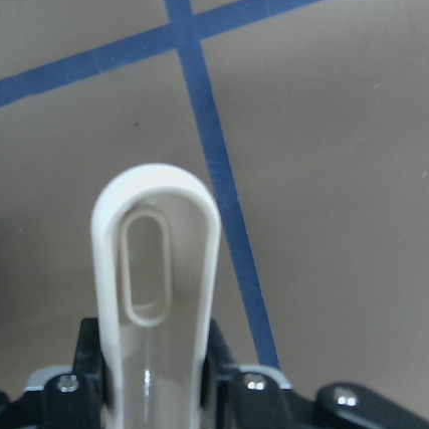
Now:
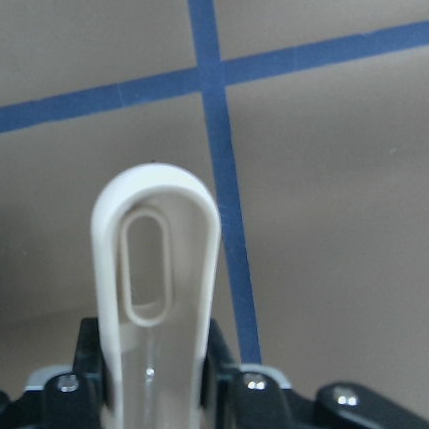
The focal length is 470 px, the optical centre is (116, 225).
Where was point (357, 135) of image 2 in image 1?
[339, 75]
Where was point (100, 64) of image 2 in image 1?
[73, 32]
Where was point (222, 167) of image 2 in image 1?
[207, 123]
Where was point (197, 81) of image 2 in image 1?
[171, 38]
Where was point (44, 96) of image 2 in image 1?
[20, 71]
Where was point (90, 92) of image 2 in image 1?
[66, 62]
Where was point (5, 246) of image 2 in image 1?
[0, 226]
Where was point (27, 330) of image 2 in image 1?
[32, 307]
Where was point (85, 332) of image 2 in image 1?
on the gripper
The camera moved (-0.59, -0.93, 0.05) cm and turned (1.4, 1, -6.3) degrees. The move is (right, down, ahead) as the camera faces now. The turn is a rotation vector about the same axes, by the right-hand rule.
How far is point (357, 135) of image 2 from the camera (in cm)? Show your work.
In image 1: (339, 75)
Lens distortion: small
With the camera's turn undone = (339, 75) rotated by (-1.4, -1, 6.3) degrees = (342, 113)
Parallax in y = 113 - 135 = -22 px
Pixels from centre = 113 - 225 = -112 px
Depth = (focal length * move down - pixels from centre * move ahead) / parallax = (470 * (-0.93) - (-112) * 0.05) / (-22) = (-437.1 - (-5.6)) / (-22) = -431.5 / (-22) = 19.6 cm
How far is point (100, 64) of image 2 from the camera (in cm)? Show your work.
In image 1: (73, 32)
Lens distortion: small
With the camera's turn undone = (73, 32) rotated by (-1.4, -1, 6.3) degrees = (86, 41)
Parallax in y = 41 - 64 = -23 px
Pixels from centre = 41 - 225 = -184 px
Depth = (focal length * move down - pixels from centre * move ahead) / parallax = (470 * (-0.93) - (-184) * 0.05) / (-23) = (-437.1 - (-9.2)) / (-23) = -427.9 / (-23) = 18.6 cm
